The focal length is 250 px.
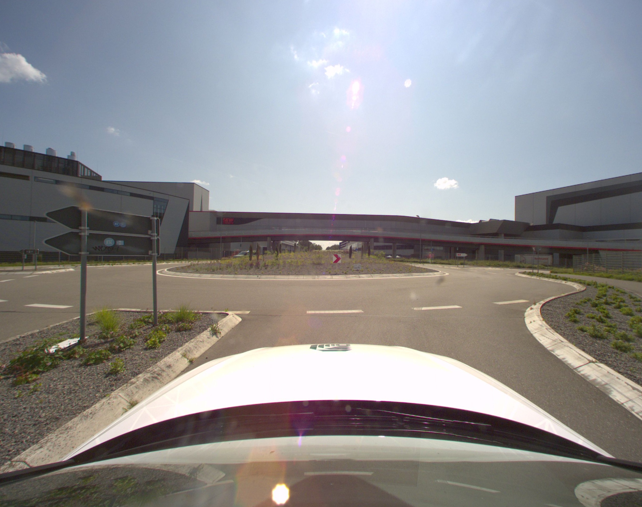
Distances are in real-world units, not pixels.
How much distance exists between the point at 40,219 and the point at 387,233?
61918mm

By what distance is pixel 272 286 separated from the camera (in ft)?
35.3

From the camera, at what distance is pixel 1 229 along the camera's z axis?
121ft

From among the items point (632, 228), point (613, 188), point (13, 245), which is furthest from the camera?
point (613, 188)

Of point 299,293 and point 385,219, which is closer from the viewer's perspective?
point 299,293

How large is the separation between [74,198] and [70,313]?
168 ft

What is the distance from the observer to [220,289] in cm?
969

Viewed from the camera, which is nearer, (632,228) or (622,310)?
(622,310)

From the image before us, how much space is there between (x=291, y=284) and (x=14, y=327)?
24.9 ft

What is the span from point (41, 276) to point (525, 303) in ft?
84.9

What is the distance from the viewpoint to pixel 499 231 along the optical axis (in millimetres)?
74190

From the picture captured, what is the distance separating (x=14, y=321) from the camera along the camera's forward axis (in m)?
5.53

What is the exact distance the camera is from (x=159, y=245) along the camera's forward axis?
4.83m

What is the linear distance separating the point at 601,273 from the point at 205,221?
75.7 meters

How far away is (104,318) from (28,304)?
4.51m

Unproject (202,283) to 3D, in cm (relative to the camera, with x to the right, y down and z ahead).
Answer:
(-562, 137, 1186)

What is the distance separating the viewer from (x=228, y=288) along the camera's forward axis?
32.8 ft

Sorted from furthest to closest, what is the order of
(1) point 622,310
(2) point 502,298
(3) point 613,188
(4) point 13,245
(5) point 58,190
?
1. (3) point 613,188
2. (5) point 58,190
3. (4) point 13,245
4. (2) point 502,298
5. (1) point 622,310

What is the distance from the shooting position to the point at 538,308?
619 centimetres

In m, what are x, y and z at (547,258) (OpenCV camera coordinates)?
(58.12, 1.22, 61.92)

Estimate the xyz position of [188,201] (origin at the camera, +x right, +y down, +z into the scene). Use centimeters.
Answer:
(-3057, -1191, 5778)

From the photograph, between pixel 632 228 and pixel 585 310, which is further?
pixel 632 228

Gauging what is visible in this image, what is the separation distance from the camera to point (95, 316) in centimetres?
512
